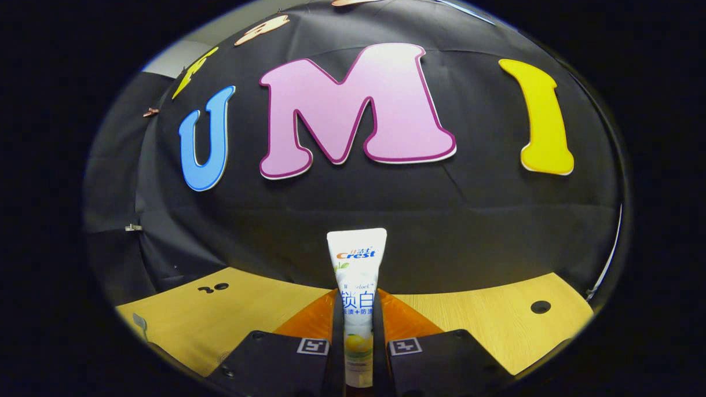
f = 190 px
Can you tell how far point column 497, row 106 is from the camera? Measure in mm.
That's 219 millimetres.

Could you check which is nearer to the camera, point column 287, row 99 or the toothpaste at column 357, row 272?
Should be the toothpaste at column 357, row 272.

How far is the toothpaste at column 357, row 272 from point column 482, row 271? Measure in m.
About 0.35 metres apart.

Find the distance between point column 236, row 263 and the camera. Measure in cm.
Maybe 55 centimetres.

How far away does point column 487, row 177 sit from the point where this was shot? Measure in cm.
About 26 centimetres from the camera.

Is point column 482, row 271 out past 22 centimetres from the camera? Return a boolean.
True

